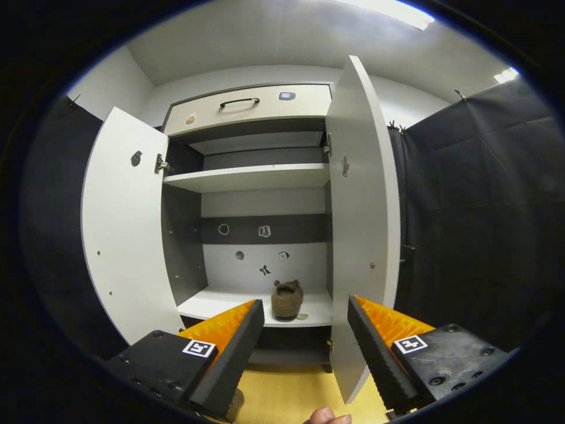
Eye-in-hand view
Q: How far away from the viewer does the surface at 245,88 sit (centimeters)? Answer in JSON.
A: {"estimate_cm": 45}
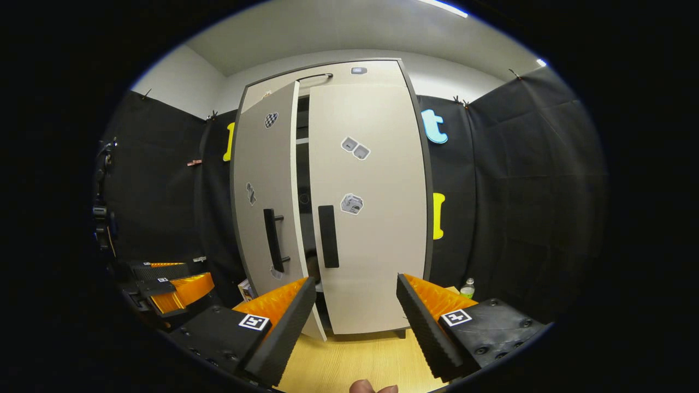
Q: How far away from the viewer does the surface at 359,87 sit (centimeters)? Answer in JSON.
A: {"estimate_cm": 37}
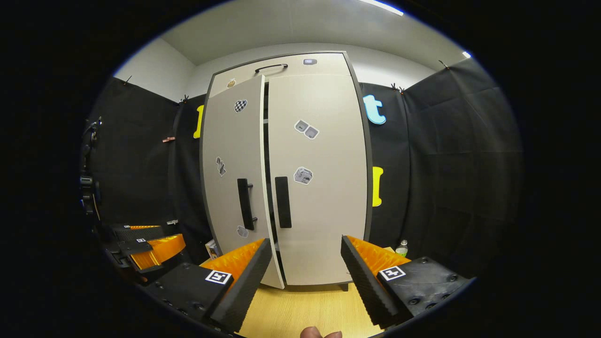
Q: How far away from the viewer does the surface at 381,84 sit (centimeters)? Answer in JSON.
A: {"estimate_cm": 99}
